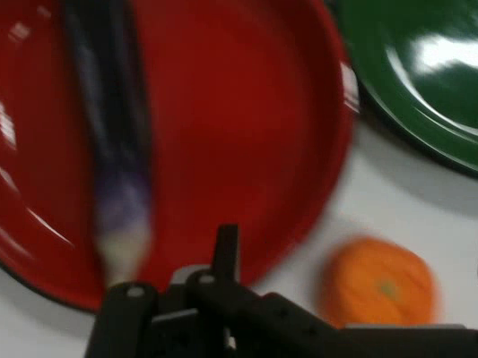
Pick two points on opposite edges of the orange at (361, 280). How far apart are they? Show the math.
Real span ≈ 6.4 cm
Edge pixels: (319, 282), (434, 279)
Span in the image = √((434 − 319)² + (282 − 279)²) = 115 px
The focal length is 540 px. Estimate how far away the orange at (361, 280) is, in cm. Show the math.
Depth = focal length × real span ÷ span in the image = 540 × 6.4 ÷ 115 = 30.1 cm
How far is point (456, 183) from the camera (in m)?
0.33
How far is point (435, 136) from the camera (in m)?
0.32
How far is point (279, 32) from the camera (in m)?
0.34
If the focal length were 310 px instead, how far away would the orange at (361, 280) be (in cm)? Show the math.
Depth = focal length × real span ÷ span in the image = 310 × 6.4 ÷ 115 = 17.3 cm
